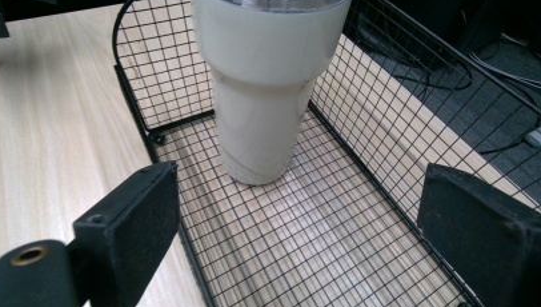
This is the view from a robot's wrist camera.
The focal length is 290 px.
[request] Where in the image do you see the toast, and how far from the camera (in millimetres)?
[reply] I'd need a view that shows the toast, and this one doesn't.
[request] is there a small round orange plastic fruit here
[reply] no
